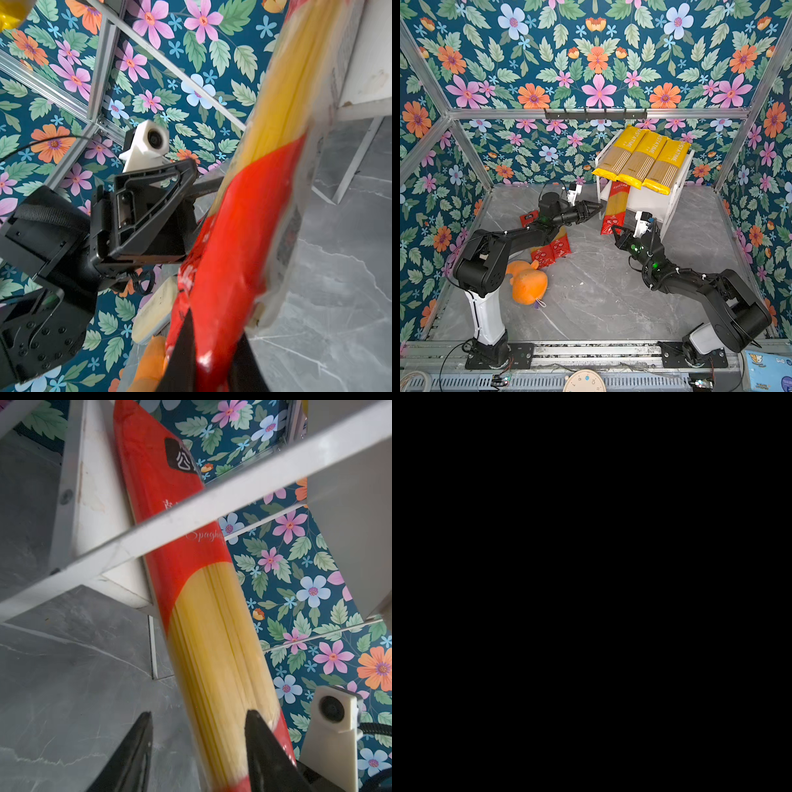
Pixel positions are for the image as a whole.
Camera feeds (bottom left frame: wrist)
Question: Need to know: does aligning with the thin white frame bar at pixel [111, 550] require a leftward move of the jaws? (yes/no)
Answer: yes

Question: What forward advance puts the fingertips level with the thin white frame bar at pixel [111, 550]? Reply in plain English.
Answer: The remaining forward travel before the fingers are even with the thin white frame bar at pixel [111, 550] is 17 millimeters.

